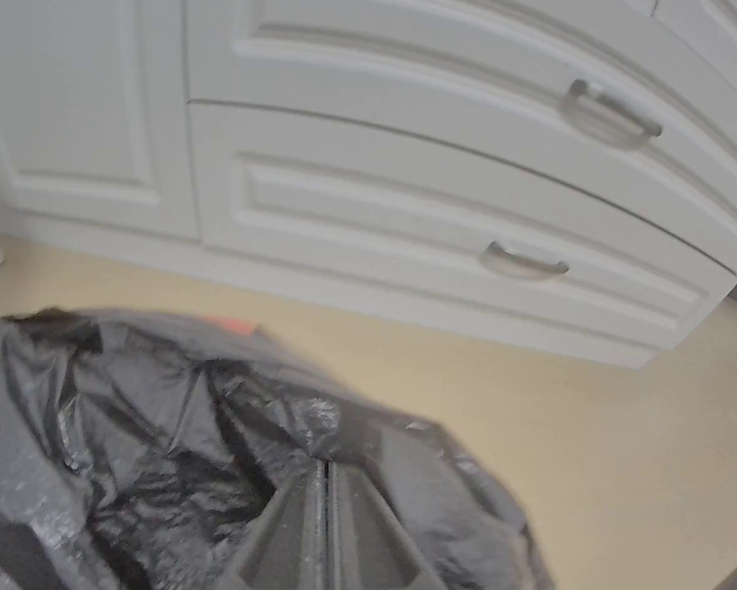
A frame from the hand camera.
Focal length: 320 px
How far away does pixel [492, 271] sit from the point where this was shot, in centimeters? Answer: 39.0 cm or so.
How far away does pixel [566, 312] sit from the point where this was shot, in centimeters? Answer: 42.8 cm or so.
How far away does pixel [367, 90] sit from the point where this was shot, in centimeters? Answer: 25.5 cm or so.
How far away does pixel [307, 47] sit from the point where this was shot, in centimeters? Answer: 22.8 cm or so.
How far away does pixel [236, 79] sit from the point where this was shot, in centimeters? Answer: 24.4 cm or so.
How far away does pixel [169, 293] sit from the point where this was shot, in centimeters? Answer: 40.7 cm or so.
